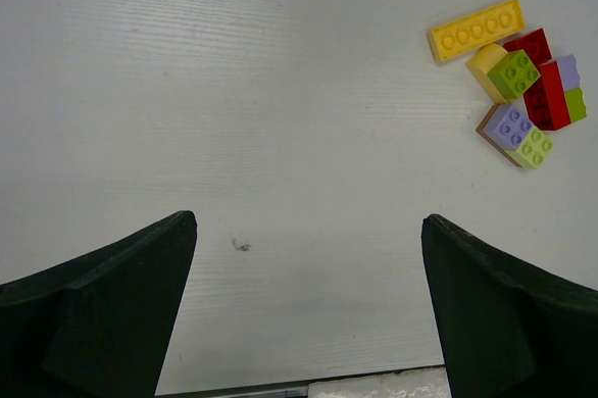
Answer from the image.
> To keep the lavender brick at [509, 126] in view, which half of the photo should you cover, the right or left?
left
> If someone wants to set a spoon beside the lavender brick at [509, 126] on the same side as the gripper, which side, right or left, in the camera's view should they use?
left
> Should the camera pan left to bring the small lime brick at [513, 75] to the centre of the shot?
no
